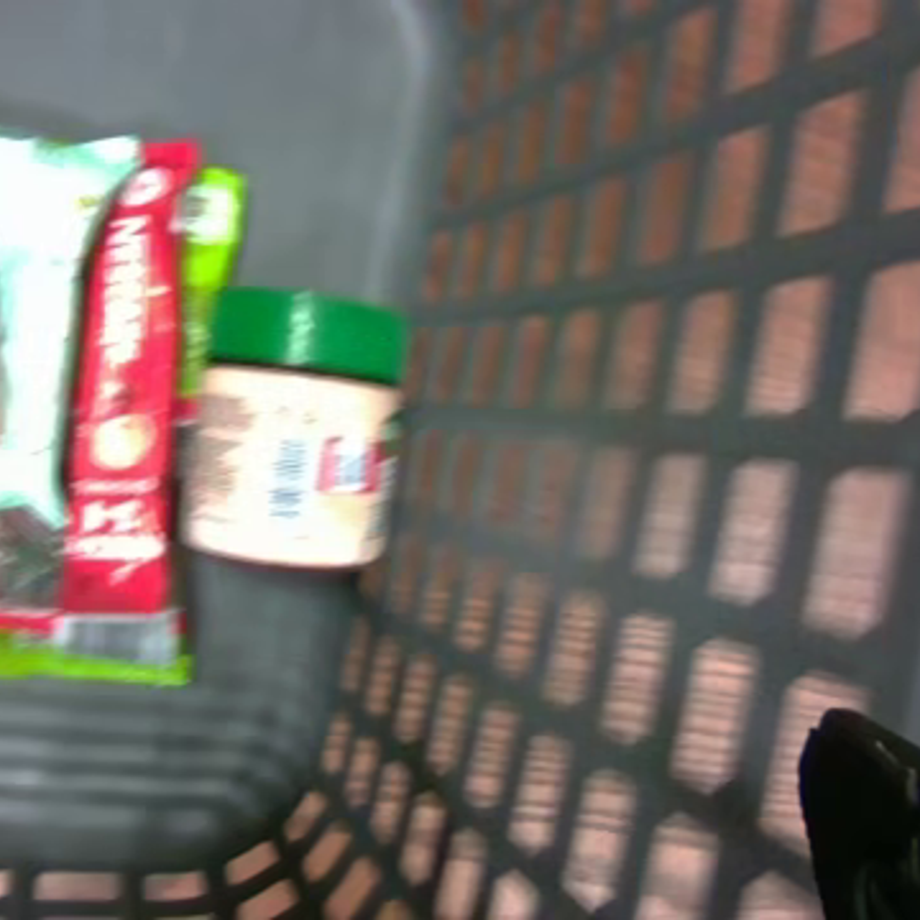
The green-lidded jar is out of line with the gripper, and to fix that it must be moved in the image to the right.
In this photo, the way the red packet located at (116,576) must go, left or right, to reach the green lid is right.
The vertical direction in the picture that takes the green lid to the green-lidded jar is down.
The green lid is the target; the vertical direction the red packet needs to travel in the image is up.
